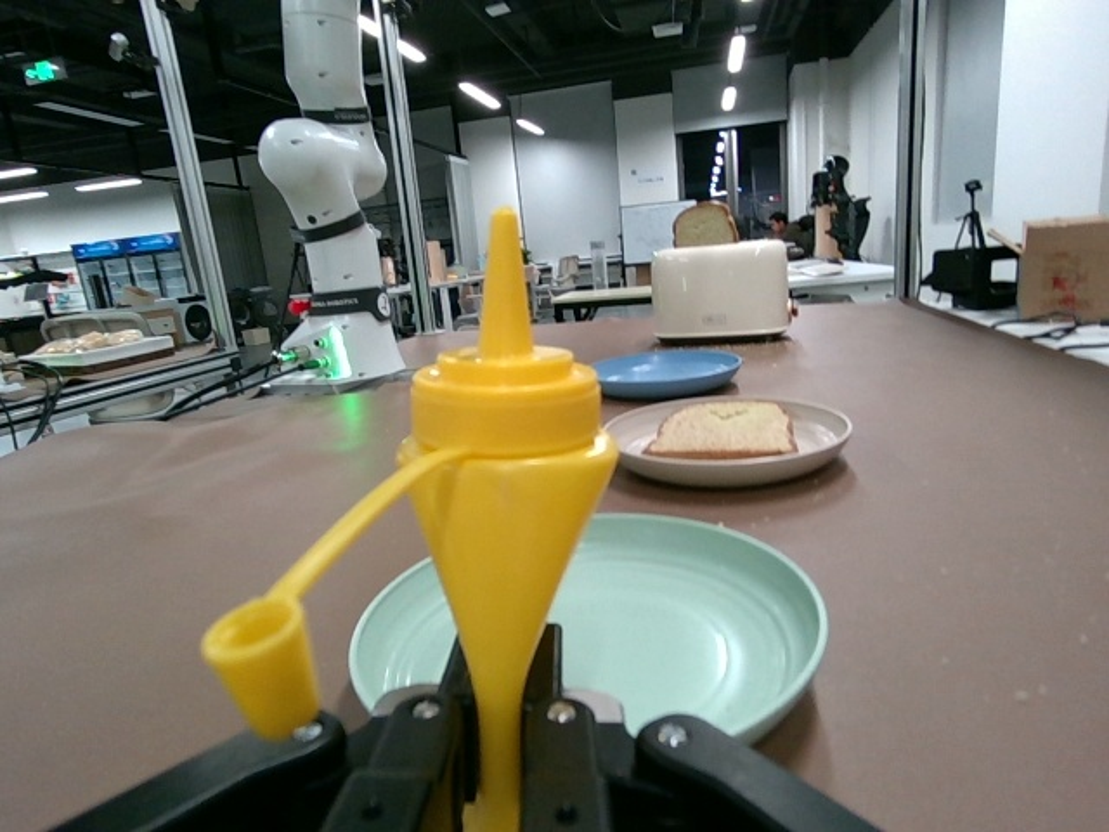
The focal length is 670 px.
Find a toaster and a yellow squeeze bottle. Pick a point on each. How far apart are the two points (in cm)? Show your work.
Toaster: at (725, 290), depth ~ 111.8 cm
Yellow squeeze bottle: at (503, 512), depth ~ 11.1 cm
Difference in the image plane ~ 36.7 cm
Depth difference = 111.8 - 11.1 = 100.7 cm
Total distance = sqrt(difference in the image plane**2 + depth difference**2) = sqrt(36.7**2 + 100.7**2) = 107.2 cm
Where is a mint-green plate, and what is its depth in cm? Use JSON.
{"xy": [683, 616], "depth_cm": 31.0}
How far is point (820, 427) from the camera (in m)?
0.553
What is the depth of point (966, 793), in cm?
20.7
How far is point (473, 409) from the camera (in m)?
0.111
